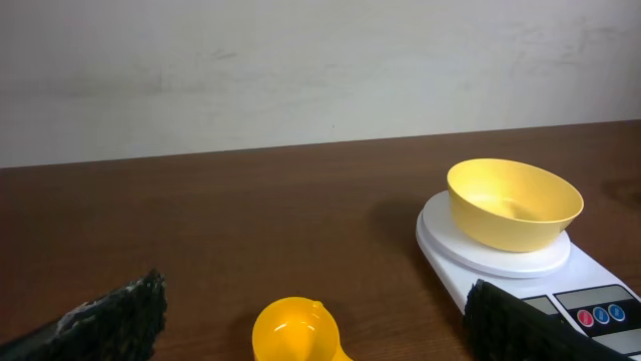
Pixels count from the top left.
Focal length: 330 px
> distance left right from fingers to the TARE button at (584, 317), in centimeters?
21.8 centimeters to the right to line up with the TARE button at (584, 317).
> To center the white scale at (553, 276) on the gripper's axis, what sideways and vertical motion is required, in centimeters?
The in-plane displacement from the gripper axis to the white scale at (553, 276) amounts to 21.6 centimeters to the right and 13.8 centimeters down.
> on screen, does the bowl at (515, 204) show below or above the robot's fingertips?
The bowl at (515, 204) appears above the robot's fingertips in the image.
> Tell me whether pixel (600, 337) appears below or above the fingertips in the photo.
In the photo, pixel (600, 337) is below the fingertips.
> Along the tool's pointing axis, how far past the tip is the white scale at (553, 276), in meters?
0.159 meters from the fingertips.
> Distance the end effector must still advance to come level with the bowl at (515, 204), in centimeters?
The bowl at (515, 204) is 24.5 centimeters ahead.
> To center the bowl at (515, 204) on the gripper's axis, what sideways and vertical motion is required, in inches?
To center the bowl at (515, 204) on the tool axis, the gripper moves 8.6 inches to the right and 4.4 inches down.
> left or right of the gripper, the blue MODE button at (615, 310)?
Going by the photo, right.
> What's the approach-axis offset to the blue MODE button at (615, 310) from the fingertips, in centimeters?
That'd be 12.5 centimeters.
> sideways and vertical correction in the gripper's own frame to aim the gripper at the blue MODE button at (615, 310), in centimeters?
Aligning the claw with the blue MODE button at (615, 310) in the gripper's own frame takes 24.7 centimeters to the right and 14.4 centimeters down.
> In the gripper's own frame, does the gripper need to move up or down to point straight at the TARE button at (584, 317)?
To aim directly at the TARE button at (584, 317), the end effector must shift, in its own frame, down.
